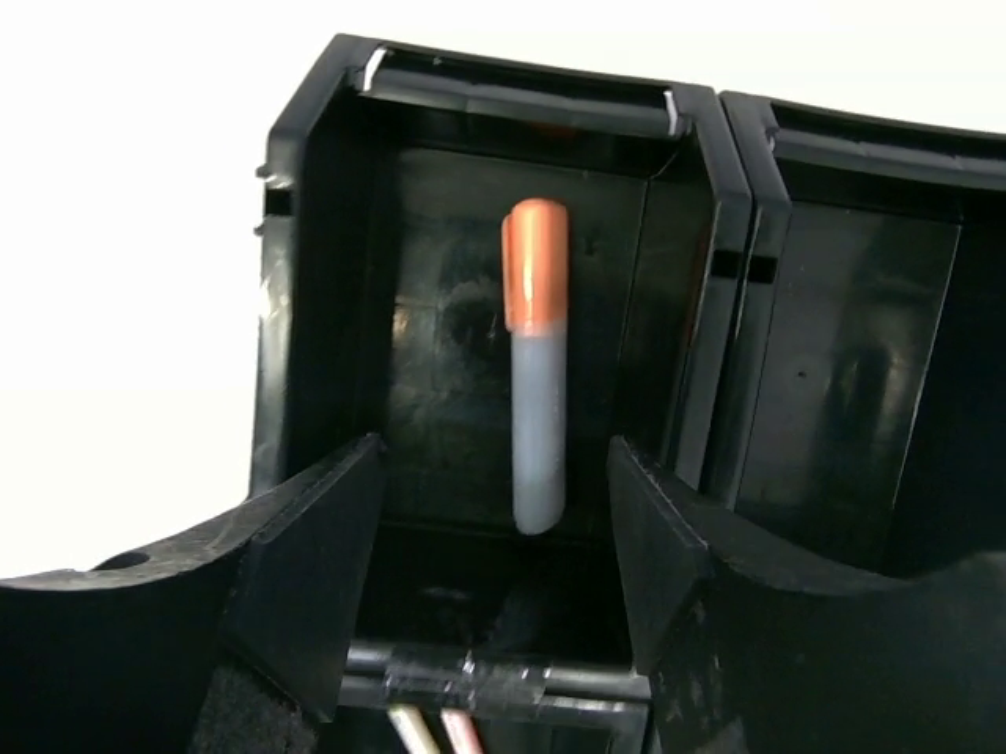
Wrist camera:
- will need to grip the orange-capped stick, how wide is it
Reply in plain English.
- Maybe 0.019m.
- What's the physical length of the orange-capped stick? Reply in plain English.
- Somewhere around 0.118m.
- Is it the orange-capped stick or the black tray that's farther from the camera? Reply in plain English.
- I'd go with the orange-capped stick.
